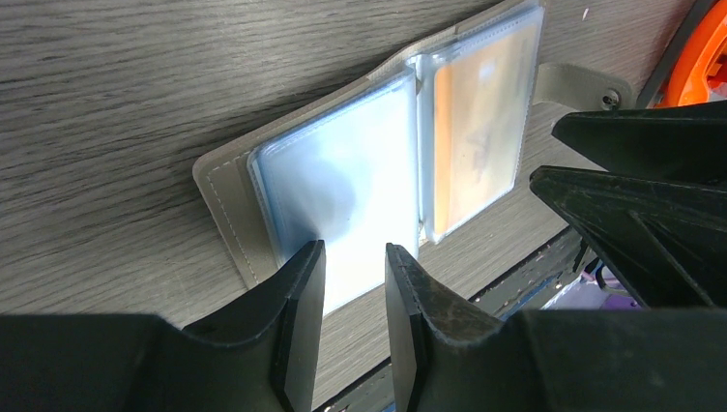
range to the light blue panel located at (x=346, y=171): 14 cm.
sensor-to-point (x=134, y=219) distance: 11 cm.
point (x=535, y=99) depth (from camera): 22 cm.
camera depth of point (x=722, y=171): 16 cm.
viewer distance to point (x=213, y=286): 14 cm.
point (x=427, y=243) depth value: 22 cm.
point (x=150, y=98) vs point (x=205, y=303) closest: Point (x=150, y=98).
